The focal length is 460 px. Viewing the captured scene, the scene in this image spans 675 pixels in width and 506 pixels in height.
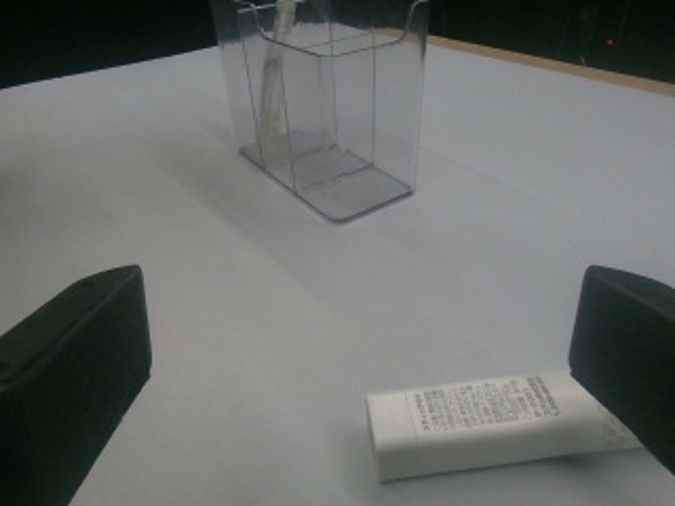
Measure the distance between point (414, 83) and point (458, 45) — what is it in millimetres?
422

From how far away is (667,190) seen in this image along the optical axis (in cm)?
26.5

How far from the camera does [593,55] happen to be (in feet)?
5.998

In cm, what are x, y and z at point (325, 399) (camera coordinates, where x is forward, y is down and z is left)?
(16.1, 5.2, 0.4)

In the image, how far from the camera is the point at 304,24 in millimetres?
268

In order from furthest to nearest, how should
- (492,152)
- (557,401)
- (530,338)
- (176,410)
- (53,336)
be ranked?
(492,152)
(530,338)
(176,410)
(557,401)
(53,336)

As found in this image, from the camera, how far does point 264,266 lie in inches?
8.70

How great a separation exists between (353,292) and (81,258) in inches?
5.65

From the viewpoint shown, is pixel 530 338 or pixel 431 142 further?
pixel 431 142

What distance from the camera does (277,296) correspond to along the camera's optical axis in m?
0.204

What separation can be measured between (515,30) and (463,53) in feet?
4.522

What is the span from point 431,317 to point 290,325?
5.8cm

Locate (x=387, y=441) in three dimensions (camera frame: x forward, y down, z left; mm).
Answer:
(127, 52, -14)

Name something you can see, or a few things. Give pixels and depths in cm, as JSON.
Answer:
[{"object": "small white tube", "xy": [496, 420], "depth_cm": 13.0}]

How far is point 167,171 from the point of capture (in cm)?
30.5

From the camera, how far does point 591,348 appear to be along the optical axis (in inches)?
3.49

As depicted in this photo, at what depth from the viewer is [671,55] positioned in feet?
5.347

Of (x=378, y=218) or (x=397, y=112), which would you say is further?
(x=378, y=218)
